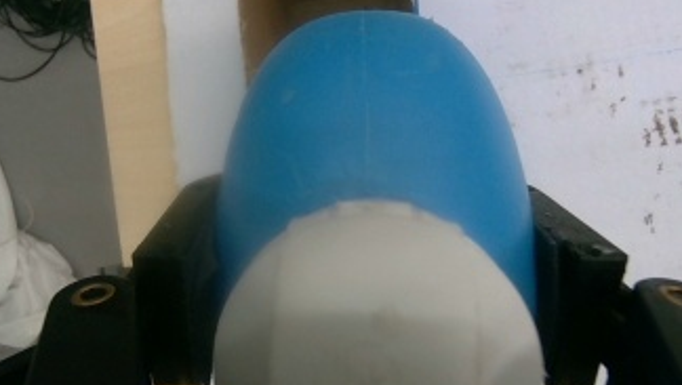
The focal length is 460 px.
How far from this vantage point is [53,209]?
1180mm

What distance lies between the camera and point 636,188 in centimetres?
39.7

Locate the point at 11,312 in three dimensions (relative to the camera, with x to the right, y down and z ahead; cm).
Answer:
(-88.3, 32.2, 116.3)

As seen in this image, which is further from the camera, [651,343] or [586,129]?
[586,129]

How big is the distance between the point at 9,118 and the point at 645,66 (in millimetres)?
1407

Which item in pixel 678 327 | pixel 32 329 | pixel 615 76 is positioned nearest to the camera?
pixel 678 327

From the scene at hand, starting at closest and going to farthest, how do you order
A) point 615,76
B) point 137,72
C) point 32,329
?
point 615,76
point 137,72
point 32,329

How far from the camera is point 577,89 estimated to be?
0.398 m

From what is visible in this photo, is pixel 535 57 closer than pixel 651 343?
No

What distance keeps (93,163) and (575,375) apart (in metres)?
1.293

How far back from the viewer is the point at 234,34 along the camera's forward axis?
432 mm

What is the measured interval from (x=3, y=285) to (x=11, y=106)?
48.2cm

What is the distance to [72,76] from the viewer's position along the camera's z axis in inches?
45.70

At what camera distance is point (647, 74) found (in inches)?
15.44

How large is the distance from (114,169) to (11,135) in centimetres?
98.6

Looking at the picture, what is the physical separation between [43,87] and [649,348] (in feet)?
4.670

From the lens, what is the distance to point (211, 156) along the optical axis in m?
0.440

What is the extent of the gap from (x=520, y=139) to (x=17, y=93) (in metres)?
1.311

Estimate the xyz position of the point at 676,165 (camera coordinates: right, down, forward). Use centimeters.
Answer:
(27.7, -2.3, 39.4)

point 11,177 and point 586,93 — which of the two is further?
point 11,177

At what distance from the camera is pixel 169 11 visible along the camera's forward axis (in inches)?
17.29

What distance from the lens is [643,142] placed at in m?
0.395

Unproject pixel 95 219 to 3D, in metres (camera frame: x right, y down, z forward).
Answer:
(-0.652, 0.073, 1.171)
